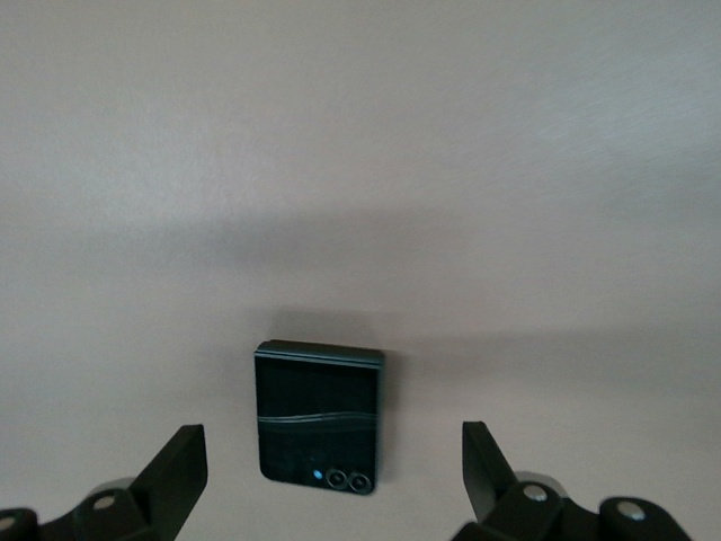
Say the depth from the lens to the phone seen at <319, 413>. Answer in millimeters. 239
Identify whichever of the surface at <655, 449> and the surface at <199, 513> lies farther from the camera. surface at <199, 513>
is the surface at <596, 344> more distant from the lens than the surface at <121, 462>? no
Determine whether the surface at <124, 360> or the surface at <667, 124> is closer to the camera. surface at <667, 124>
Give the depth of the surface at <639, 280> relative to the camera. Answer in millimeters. 207
